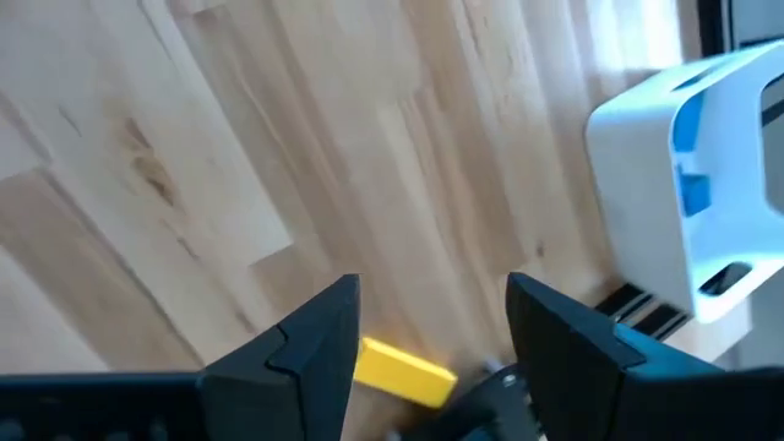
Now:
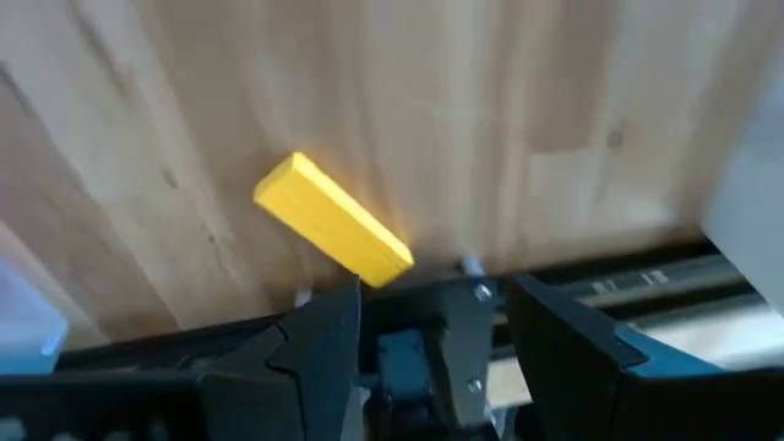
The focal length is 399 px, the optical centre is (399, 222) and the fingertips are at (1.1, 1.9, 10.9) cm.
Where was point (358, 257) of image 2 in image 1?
[419, 390]
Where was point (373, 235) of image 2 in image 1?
[422, 370]
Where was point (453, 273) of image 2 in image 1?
[484, 375]
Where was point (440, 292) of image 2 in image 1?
[481, 392]
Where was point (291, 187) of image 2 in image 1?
[368, 359]
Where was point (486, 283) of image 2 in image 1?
[508, 372]
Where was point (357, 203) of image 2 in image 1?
[407, 354]
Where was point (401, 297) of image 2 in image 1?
[457, 407]
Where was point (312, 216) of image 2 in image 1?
[386, 372]
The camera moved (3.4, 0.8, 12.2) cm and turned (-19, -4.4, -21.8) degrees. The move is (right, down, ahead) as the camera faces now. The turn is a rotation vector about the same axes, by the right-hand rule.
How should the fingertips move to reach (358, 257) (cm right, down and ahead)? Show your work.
Same point in image 1: (419, 390)
Lens distortion: small
Without the rotation = (419, 390) rotated by (19, 4.4, 21.8) degrees = (411, 253)
Disparity in x = 411 - 358 = 53 px
Pixels from centre = 411 - 399 = 12 px
Depth = (focal length × move right - pixels from centre × move ahead) / disparity = (399 × 3.4 - 12 × 12.2) / 53 = (1356.6 - 146.4) / 53 = 1210.2 / 53 = 22.8 cm
Right of the camera = (x - centre x) × depth / focal length = (358 - 399) × 22.8 / 399 = -2.3 cm
Down from the camera = (y - centre y) × depth / focal length = (257 - 222) × 22.8 / 399 = 2.0 cm
Offset = (right, down, depth) - fingertips = (-2.3, 2.0, 22.8) - (1.1, 1.9, 10.9) = (-3.4, 0.1, 11.9) cm
Between the fingers? no
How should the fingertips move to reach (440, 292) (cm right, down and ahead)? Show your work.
Same point in image 1: (481, 392)
Lens distortion: small
Without the rotation = (481, 392) rotated by (19, 4.4, 21.8) degrees = (464, 276)
Disparity in x = 464 - 440 = 24 px
Pixels from centre = 464 - 399 = 65 px
Depth = (focal length × move right - pixels from centre × move ahead) / disparity = (399 × 3.4 - 65 × 12.2) / 24 = (1356.6 - 793) / 24 = 563.6 / 24 = 23.5 cm
Right of the camera = (x - centre x) × depth / focal length = (440 - 399) × 23.5 / 399 = 2.4 cm
Down from the camera = (y - centre y) × depth / focal length = (292 - 222) × 23.5 / 399 = 4.1 cm
Offset = (right, down, depth) - fingertips = (2.4, 4.1, 23.5) - (1.1, 1.9, 10.9) = (1.3, 2.2, 12.6) cm
Between the fingers? no
